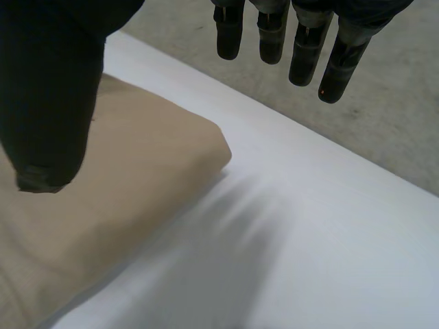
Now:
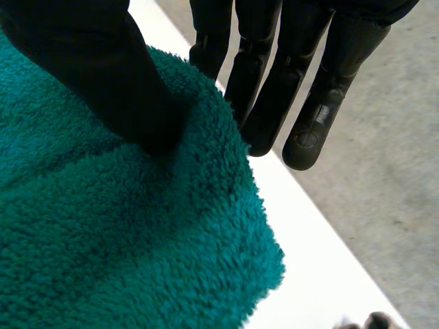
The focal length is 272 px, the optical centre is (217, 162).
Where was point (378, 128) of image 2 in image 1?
[410, 65]
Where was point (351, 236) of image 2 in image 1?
[426, 179]
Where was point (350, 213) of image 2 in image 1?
[415, 158]
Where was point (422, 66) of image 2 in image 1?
out of view
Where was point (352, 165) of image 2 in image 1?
[397, 111]
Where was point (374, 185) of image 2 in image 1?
[429, 121]
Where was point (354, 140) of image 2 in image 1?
[389, 86]
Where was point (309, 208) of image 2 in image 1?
[373, 169]
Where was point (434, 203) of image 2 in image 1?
out of view
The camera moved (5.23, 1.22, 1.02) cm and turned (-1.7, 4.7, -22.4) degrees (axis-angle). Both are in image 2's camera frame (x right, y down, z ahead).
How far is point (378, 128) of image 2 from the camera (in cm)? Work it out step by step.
In image 1: (410, 65)
Lens distortion: small
With the camera's turn undone = (410, 65) rotated by (1.7, -4.7, 22.4) degrees = (402, 135)
Shift in x = 402 − 378 = 24 px
Pixels from centre = 402 − 217 = 185 px
Depth = (focal length × move right − pixels from centre × move ahead) / shift = (272 × 5.23 − 185 × 1.02) / 24 = (1422.56 − 188.7) / 24 = 1233.86 / 24 = 51.4 cm
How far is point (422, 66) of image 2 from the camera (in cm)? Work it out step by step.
In image 1: out of view, so can't triangulate
Depth by eye ≈ 46.2 cm
